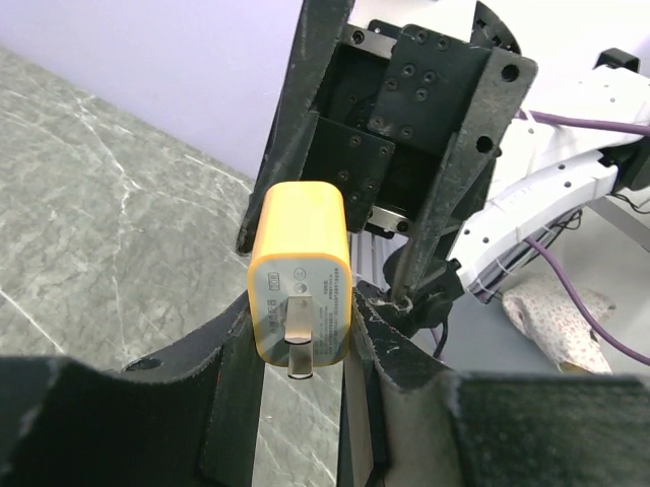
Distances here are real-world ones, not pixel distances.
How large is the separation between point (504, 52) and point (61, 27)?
28.45 inches

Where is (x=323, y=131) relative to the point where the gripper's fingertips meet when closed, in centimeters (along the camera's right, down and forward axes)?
(0.6, -7.1, 3.6)

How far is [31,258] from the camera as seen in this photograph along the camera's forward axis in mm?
364

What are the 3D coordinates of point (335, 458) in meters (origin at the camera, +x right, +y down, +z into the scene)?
(0.011, 0.197, 0.367)

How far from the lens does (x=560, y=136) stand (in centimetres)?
34.3

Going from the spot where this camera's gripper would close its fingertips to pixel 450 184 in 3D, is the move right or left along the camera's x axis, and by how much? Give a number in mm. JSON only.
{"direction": "right", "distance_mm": 55}

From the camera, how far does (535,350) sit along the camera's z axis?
0.742 metres

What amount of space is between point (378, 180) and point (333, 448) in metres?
0.288

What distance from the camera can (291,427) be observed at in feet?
1.209

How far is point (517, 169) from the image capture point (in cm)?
33.8

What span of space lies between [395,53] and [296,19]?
0.485m

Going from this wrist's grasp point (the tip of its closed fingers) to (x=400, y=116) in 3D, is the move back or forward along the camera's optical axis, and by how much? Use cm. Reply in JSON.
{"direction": "forward", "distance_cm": 3.3}

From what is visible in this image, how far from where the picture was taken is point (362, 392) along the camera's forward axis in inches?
2.99

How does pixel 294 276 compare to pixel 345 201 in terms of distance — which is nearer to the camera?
pixel 294 276

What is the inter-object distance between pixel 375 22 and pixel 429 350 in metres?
0.502

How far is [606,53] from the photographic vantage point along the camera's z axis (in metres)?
0.377

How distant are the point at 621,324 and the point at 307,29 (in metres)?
1.006

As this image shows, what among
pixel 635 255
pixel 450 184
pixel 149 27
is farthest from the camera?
pixel 635 255

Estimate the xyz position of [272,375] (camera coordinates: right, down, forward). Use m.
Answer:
(-0.051, 0.131, 0.401)

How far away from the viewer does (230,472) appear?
0.269ft

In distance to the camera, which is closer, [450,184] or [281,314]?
[281,314]

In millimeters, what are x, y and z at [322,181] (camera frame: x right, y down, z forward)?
(-1, -32, 195)

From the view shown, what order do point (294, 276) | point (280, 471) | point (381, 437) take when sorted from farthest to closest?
point (280, 471) → point (294, 276) → point (381, 437)

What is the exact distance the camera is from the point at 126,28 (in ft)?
2.013

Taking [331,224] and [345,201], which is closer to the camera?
[331,224]

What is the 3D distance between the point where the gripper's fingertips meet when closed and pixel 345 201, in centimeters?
6.5

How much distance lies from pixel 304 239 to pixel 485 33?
197 mm
